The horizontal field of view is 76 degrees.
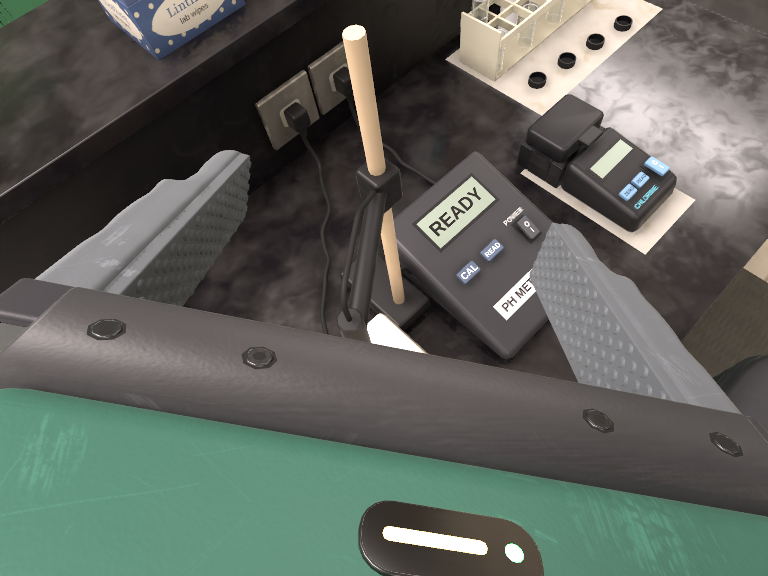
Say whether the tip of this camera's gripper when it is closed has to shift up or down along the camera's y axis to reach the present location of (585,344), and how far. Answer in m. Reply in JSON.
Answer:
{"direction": "down", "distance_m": 0.042}

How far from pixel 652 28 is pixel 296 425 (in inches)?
38.80

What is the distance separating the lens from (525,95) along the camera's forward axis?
0.78 metres

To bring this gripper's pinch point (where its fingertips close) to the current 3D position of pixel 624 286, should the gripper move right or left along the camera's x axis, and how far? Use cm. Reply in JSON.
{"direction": "right", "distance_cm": 6.5}

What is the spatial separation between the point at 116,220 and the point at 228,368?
6.8 cm

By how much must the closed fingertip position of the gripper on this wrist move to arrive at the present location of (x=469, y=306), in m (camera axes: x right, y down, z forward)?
(0.095, 0.047, 0.395)

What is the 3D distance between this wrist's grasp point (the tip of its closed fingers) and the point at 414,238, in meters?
0.42

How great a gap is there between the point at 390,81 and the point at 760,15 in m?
0.61

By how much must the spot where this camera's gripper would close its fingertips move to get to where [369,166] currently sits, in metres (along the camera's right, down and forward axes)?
(-0.016, -0.069, 0.201)

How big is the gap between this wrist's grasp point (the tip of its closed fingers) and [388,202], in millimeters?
233

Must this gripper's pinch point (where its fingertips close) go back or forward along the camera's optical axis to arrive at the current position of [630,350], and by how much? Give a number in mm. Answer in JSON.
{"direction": "back", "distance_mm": 65}

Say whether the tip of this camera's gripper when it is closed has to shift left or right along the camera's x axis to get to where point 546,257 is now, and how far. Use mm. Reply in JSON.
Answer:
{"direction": "right", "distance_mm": 54}

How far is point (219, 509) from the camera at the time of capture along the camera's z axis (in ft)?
0.16

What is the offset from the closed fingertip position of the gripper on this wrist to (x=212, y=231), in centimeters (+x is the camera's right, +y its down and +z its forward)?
(-5.5, 0.9, -3.9)

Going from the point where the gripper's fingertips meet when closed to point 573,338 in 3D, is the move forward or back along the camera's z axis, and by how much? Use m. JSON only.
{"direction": "back", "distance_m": 0.035}

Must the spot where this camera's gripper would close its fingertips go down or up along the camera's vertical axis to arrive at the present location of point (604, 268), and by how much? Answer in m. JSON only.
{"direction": "down", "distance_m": 0.020}

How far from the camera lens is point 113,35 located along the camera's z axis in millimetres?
563

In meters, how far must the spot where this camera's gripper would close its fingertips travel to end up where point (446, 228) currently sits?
0.43

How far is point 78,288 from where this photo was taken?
7.3 centimetres

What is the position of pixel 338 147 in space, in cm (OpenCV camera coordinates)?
(-7.1, -21.8, 76.6)
